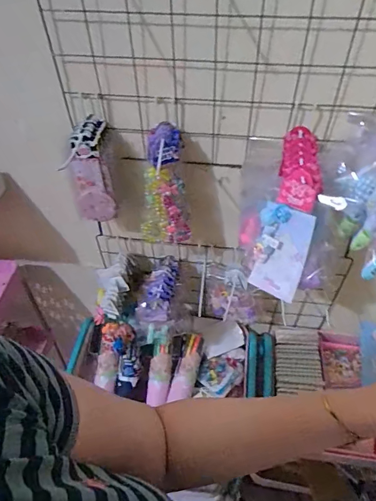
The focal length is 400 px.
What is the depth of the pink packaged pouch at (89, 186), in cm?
65.8
